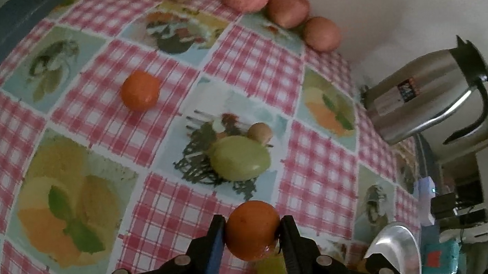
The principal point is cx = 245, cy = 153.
Query: Along the camera axes (x right, y down, z forward), how far is the silver kettle from the camera in each direction? Give signed values in centimetres.
Result: (28.6, -11.9, 24.7)
